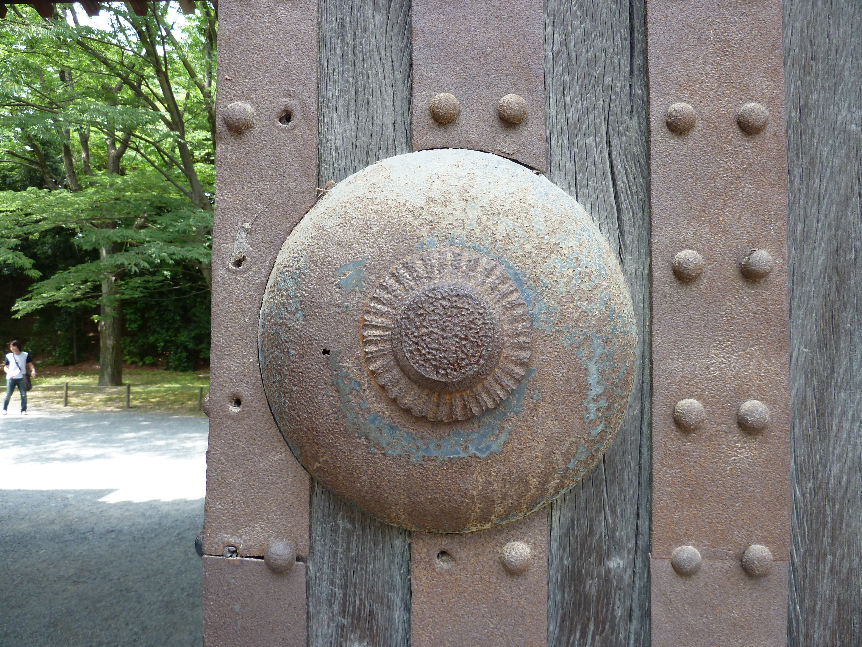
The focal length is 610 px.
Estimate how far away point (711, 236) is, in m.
0.421
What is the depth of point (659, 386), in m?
0.422
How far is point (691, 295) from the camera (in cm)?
42.1
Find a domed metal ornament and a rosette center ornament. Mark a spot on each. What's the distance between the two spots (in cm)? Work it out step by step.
Domed metal ornament: pixel (448, 341), depth ≈ 39.0 cm
Rosette center ornament: pixel (447, 334), depth ≈ 39.0 cm
Difference in the image plane ≈ 0.4 cm
Depth difference = 39.0 − 39.0 = 0.0 cm
Distance = √(difference in the image plane² + depth difference²) = √(0.4² + 0.0²) = 0.4 cm
